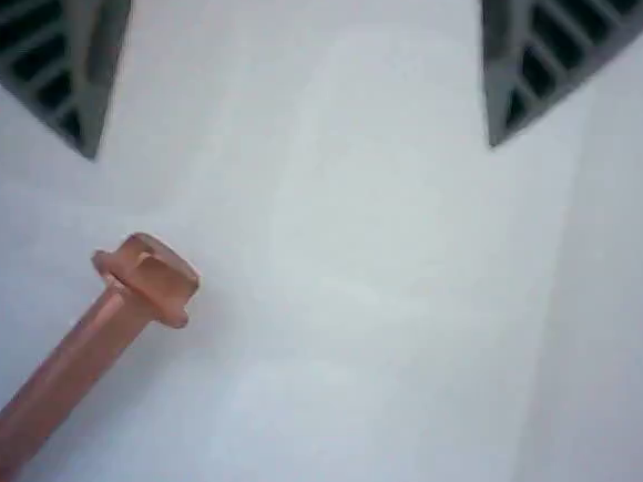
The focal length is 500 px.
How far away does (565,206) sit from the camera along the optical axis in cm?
22.0

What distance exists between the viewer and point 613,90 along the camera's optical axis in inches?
8.62

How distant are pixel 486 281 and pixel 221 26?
0.168 meters

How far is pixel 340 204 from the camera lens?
22.9 centimetres

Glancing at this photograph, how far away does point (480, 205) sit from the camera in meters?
0.224

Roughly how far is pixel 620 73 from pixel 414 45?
0.290 feet

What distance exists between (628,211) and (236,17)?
0.194 m

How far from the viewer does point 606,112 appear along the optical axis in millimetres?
219

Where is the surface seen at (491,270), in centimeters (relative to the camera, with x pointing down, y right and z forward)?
(1.3, 7.5, 22.2)

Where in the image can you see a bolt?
(80,354)

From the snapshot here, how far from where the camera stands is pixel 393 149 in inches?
8.96

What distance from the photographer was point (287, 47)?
232mm

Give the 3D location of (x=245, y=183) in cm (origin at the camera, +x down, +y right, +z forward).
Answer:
(-2.7, -3.5, 23.1)

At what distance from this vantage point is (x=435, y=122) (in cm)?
22.6
